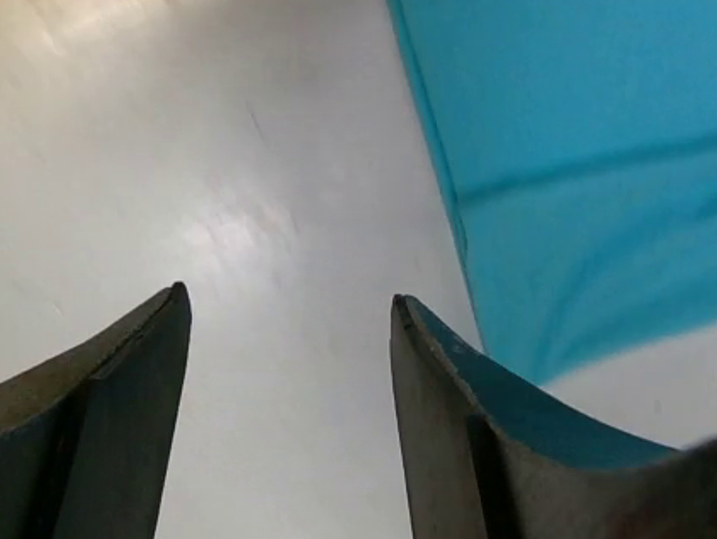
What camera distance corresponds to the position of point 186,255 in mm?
258

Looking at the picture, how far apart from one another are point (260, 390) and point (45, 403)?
0.216 m

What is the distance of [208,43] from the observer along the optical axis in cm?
22.3

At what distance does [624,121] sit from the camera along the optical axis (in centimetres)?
25.8

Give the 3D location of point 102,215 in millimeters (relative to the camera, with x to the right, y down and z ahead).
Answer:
(-97, -21, 245)

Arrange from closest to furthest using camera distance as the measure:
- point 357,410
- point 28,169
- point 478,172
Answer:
point 28,169 → point 478,172 → point 357,410

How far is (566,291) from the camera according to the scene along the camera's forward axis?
293 millimetres

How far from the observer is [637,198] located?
0.899 ft

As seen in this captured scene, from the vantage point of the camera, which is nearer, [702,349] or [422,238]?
[422,238]

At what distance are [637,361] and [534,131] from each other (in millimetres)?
130

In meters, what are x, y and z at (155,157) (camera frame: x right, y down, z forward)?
(-0.075, -0.041, 0.239)

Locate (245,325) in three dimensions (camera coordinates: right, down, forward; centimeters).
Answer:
(-4.7, 2.3, 27.7)

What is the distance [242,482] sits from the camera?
315mm

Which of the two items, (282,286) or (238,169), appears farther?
(282,286)

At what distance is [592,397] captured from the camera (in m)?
0.325

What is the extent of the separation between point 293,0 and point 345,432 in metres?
0.190

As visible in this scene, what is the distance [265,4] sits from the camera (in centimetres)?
22.1

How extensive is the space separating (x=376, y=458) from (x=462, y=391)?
24.1cm

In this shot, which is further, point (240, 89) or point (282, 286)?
point (282, 286)

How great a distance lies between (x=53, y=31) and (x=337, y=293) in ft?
0.476

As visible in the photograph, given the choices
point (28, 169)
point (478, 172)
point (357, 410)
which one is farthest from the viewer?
point (357, 410)

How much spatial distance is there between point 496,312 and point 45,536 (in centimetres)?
23.9

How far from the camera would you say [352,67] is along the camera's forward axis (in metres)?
0.235
